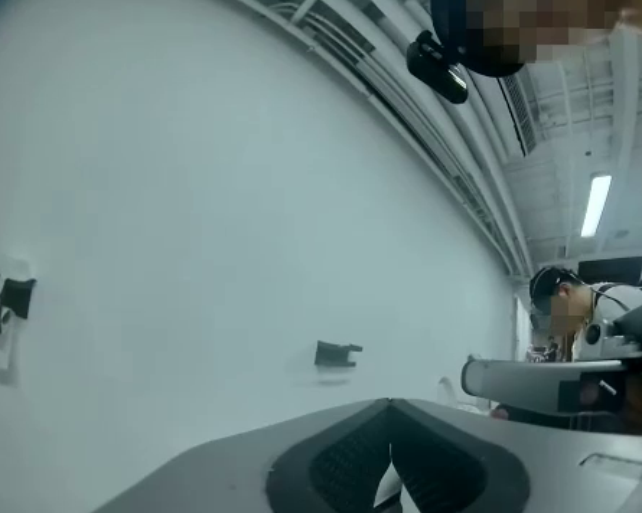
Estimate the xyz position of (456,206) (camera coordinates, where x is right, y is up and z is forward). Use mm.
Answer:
(1300, 531, 1856)

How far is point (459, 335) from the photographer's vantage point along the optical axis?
5.026 ft

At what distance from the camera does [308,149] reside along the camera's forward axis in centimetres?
95.3

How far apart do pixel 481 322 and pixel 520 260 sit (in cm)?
143.3

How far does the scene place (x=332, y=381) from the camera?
823mm

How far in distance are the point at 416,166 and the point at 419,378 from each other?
4.964 feet

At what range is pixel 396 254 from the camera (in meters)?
1.185

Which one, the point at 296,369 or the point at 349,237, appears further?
the point at 349,237

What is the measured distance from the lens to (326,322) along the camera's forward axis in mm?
863

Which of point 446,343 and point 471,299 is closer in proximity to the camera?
point 446,343

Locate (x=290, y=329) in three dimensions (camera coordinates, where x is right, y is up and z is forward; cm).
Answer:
(-11.6, -26.0, 77.7)

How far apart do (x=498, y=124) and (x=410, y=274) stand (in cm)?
125.7

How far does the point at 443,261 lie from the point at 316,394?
4.429 feet

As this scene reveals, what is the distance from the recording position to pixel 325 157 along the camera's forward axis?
3.286 ft

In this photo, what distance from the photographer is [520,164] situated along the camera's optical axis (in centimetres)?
144.3

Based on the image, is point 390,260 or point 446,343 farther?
point 446,343

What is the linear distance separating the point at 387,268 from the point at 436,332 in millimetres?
680

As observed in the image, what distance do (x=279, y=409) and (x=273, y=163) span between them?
0.912 m

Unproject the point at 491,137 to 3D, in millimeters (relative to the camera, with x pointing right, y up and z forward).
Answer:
(1129, 900, 1151)

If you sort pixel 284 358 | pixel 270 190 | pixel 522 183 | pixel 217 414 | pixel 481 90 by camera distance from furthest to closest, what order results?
pixel 522 183 → pixel 481 90 → pixel 270 190 → pixel 284 358 → pixel 217 414

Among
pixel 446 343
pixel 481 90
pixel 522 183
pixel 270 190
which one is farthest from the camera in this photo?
pixel 522 183

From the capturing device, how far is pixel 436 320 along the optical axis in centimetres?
134.2

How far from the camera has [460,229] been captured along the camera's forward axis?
72.54 inches
